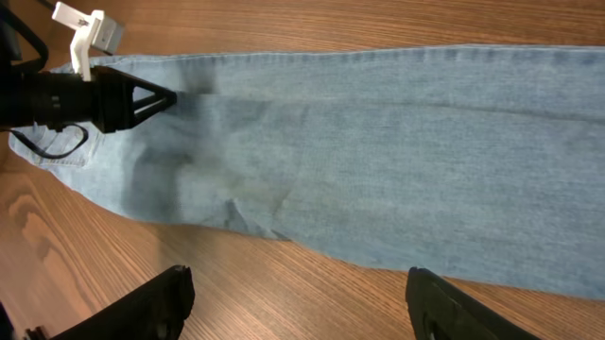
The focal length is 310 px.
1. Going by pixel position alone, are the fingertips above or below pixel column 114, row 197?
below
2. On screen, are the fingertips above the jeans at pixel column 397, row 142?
no
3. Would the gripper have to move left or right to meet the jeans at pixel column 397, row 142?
right
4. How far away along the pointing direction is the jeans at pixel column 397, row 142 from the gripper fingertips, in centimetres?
about 18.6 cm
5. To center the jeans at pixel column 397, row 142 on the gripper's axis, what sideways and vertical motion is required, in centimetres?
right by 8.6 cm; down by 2.0 cm
